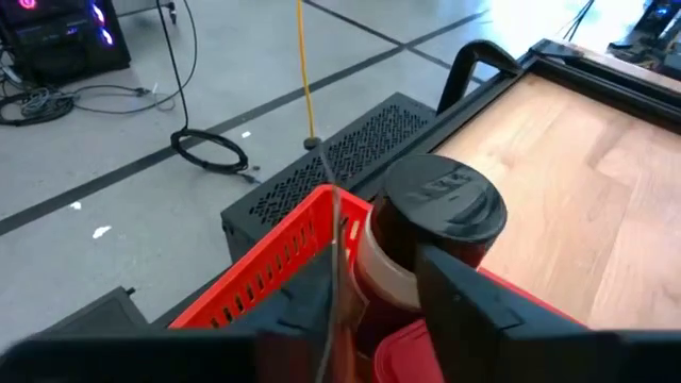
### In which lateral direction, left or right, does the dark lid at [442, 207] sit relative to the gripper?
right

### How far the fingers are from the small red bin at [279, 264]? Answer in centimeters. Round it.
~8 cm

